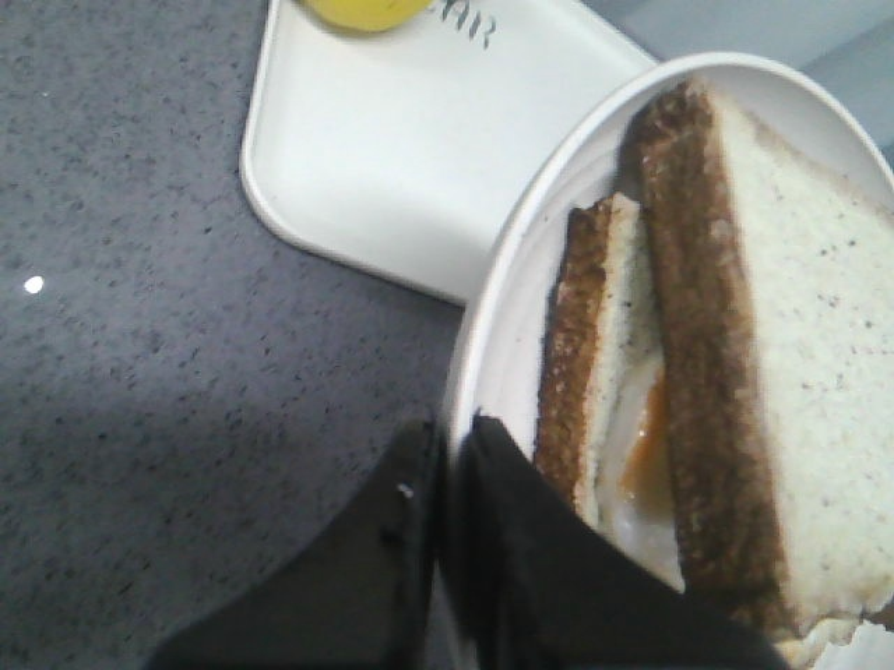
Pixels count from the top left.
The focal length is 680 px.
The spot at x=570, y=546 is 18.3 centimetres above the countertop.
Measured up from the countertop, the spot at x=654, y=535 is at 14.1 centimetres.
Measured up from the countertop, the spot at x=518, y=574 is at 18.3 centimetres.
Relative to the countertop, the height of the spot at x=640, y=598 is 19.2 centimetres.
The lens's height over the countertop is 24.0 centimetres.
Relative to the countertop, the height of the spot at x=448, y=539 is 14.7 centimetres.
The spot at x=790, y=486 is 17.0 centimetres above the countertop.
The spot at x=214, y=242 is 0.0 centimetres above the countertop.
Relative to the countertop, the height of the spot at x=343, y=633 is 18.1 centimetres.
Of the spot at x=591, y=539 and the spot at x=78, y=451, the spot at x=591, y=539 is higher.
